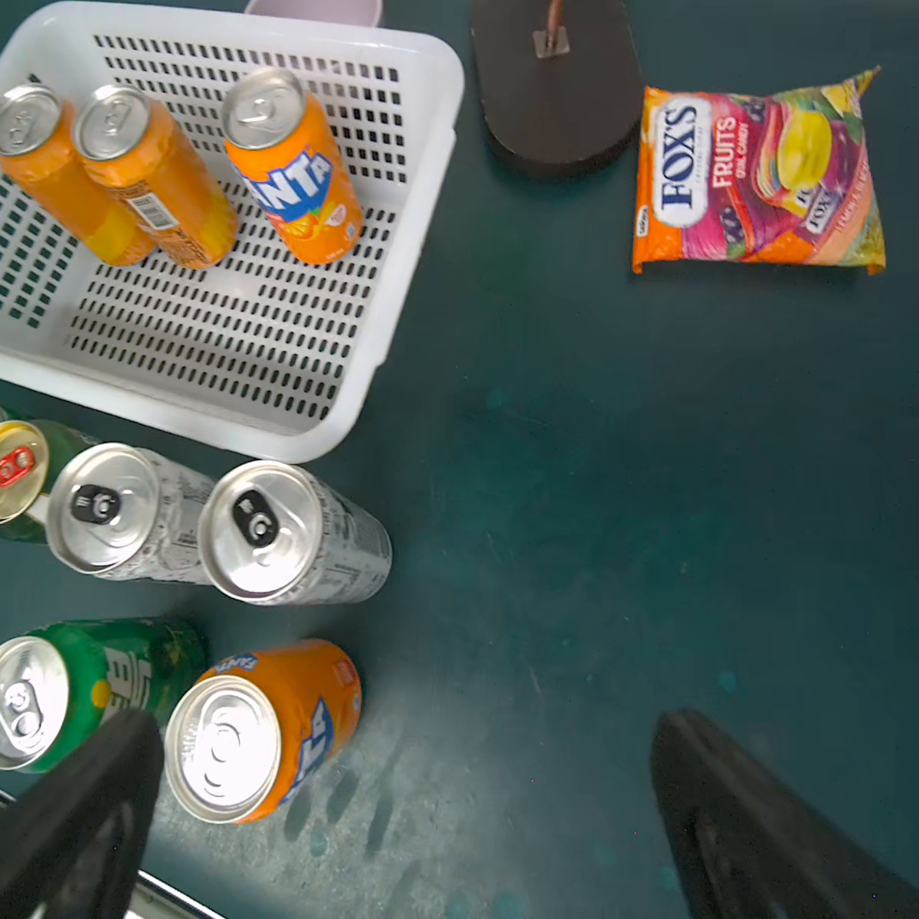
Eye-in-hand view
Suppose the green can located at column 76, row 672 and the orange can located at column 266, row 716 swapped spots. In the image, which side of the green can located at column 76, row 672 would the orange can located at column 266, row 716 then be on: right or left?
left
Would the candy bag located at column 756, row 167 be right of centre in a horizontally flipped copy of this image?
no
To keep the orange can located at column 266, row 716 from colliding with the green can located at column 76, row 672, which sideways direction in the image should it not be moved, right or left?
left
